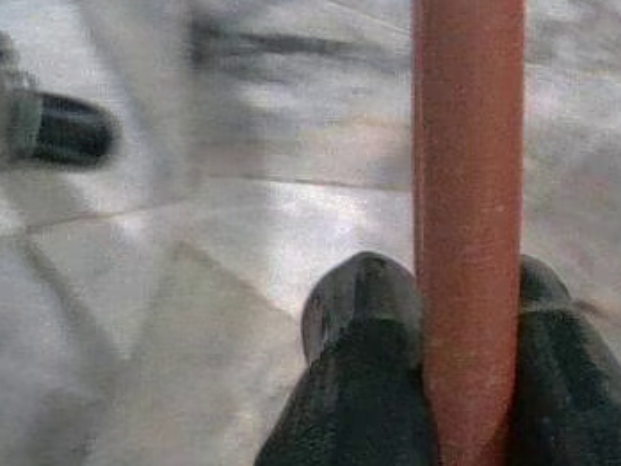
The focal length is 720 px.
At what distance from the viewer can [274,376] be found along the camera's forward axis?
828 mm

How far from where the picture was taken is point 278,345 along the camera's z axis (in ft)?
2.705

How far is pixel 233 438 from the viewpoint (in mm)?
832

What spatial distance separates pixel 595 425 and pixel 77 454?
0.838 metres

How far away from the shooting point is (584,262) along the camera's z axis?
0.867 metres

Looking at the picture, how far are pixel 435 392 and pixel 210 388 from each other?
0.781 m

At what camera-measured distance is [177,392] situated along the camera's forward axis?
81.8 cm

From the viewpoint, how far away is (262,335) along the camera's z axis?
0.821m

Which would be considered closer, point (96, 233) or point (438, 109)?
point (438, 109)

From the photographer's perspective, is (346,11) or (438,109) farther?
(346,11)

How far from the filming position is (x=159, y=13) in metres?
0.776

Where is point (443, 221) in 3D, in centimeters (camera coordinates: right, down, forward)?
(1.2, -0.1, 6.7)

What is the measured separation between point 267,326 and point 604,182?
1.458ft

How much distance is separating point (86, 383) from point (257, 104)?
35.5cm

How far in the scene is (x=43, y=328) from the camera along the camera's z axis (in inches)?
31.25

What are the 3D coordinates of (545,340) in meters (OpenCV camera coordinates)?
(0.022, 0.010, 0.066)

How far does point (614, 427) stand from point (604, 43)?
89.6cm

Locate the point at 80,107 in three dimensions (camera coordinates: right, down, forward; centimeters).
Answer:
(-23.1, -12.6, 76.3)

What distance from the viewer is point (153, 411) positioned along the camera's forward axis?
2.685 feet

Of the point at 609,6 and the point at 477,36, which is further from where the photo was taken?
the point at 609,6

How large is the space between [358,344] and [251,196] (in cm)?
73.8
